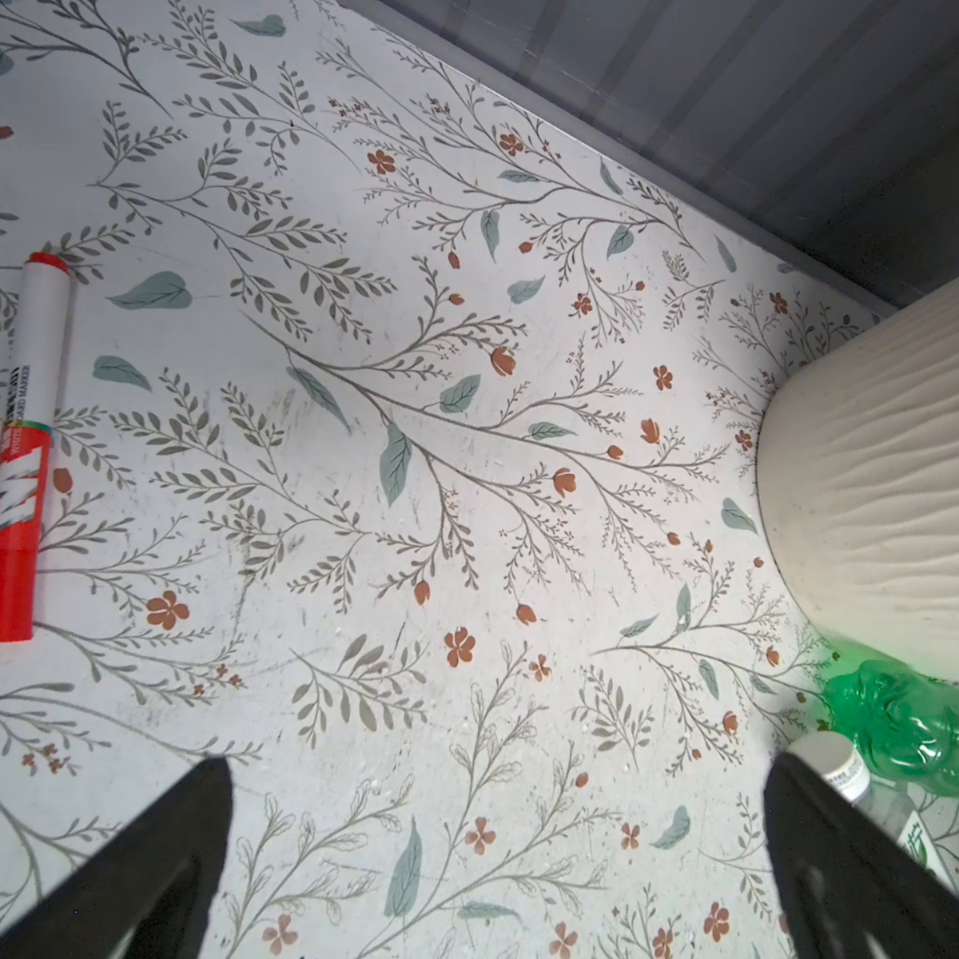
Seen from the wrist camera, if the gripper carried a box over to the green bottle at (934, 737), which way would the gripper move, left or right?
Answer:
Right
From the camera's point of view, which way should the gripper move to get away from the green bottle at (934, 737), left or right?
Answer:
Left
